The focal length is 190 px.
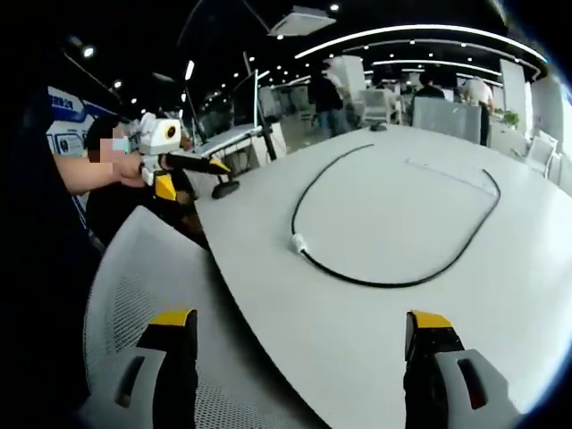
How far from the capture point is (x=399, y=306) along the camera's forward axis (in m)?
0.192

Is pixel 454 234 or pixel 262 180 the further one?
pixel 262 180

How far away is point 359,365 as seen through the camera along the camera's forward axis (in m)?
0.149

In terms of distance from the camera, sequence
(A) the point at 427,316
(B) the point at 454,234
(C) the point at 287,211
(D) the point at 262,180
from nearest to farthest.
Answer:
(A) the point at 427,316
(B) the point at 454,234
(C) the point at 287,211
(D) the point at 262,180

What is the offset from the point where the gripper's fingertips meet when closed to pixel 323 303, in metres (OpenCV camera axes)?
(0.033, 0.044, 0.102)

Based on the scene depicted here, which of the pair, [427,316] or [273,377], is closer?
[427,316]

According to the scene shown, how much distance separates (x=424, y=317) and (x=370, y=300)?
0.483 ft

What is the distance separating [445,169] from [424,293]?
461 millimetres

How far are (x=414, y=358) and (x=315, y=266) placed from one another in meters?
0.226

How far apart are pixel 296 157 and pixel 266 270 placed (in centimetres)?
56.8

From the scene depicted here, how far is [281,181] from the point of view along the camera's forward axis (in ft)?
1.883

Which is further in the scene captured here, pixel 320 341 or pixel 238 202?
pixel 238 202

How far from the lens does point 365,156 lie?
1.994 ft

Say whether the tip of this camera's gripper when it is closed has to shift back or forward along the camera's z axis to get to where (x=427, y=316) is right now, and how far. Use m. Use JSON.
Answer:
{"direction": "back", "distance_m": 0.051}

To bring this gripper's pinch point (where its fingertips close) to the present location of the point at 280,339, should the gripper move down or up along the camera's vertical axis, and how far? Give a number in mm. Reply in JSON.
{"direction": "down", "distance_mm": 80}

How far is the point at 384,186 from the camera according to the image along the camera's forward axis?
0.423m

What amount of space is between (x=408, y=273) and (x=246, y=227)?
33.4cm

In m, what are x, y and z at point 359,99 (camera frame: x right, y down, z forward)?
(1.037, -1.943, 2.422)

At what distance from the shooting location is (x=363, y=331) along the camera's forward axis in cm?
18.2

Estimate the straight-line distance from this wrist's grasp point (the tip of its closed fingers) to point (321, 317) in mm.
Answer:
107

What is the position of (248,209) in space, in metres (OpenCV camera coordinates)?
(-0.120, -0.032, 0.479)

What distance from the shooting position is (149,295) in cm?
19.3

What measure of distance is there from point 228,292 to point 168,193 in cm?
18.2

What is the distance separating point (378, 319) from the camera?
18.7 centimetres

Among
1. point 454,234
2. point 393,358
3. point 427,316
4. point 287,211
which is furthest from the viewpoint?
point 287,211

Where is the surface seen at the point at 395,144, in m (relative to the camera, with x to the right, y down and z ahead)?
(0.433, -0.333, 0.680)

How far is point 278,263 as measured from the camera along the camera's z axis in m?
0.305
